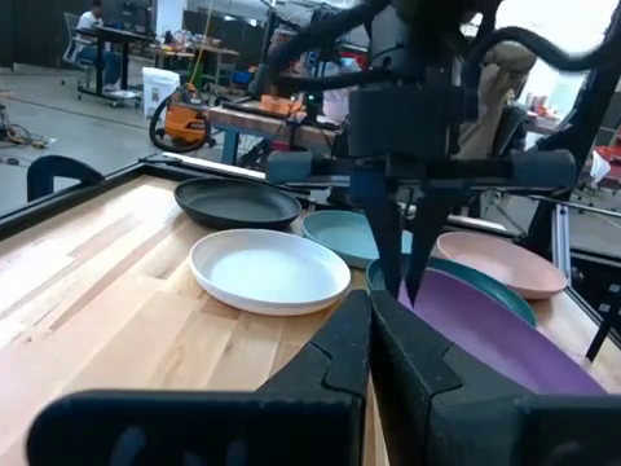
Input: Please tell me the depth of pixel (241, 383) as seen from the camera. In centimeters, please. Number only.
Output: 34.0
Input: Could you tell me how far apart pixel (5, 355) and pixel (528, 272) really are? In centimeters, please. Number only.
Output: 65.4
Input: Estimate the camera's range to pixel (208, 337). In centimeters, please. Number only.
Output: 38.6
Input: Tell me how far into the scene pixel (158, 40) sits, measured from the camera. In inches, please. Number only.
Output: 192.0
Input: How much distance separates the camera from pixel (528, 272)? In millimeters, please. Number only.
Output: 639
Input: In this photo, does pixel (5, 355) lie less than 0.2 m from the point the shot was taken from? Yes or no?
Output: no
